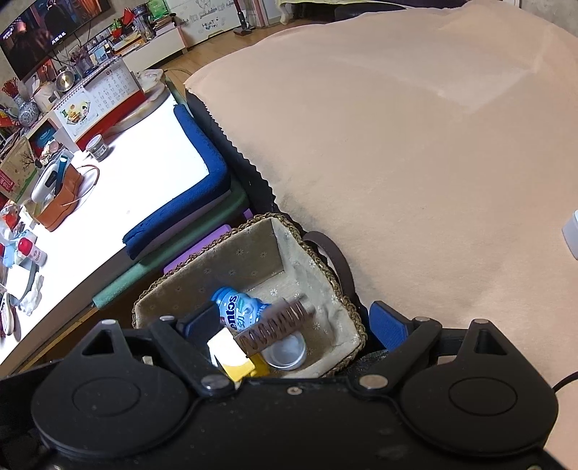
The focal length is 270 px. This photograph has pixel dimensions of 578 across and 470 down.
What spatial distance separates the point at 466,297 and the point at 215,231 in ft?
1.218

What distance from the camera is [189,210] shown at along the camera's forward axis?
39.4 cm

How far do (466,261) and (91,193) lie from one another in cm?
68.1

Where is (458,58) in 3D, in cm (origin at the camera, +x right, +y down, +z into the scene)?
(28.0, -31.0, 32.2)

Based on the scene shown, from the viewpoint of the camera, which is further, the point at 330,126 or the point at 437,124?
the point at 330,126

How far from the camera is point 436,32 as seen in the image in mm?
428

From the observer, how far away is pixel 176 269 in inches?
11.48

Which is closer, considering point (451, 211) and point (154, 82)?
point (451, 211)

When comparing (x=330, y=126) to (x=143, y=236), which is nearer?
(x=330, y=126)

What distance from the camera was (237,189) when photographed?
16.84 inches

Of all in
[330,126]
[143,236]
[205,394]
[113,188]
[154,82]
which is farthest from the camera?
[154,82]

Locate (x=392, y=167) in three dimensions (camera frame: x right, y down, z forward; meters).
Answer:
(0.091, -0.067, 0.237)

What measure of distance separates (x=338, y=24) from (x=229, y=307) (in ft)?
2.303

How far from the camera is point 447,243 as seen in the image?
0.629ft

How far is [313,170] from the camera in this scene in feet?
0.882

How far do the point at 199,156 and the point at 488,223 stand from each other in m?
0.437

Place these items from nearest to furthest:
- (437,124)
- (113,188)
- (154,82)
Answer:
1. (437,124)
2. (113,188)
3. (154,82)

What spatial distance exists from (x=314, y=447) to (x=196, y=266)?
0.282 m

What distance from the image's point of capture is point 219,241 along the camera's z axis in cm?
29.6

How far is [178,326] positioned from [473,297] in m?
0.195

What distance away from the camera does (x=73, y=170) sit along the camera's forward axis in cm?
49.0

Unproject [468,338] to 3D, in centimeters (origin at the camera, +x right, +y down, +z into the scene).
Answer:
(5.5, 3.2, 6.9)

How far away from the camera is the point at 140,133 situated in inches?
22.15
